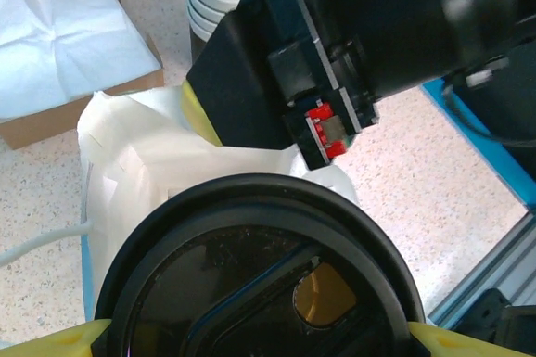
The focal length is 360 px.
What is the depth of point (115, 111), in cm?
18.8
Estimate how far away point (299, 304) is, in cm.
9.0
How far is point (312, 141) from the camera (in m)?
0.13
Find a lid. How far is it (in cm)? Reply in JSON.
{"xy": [259, 320], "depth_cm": 8.9}
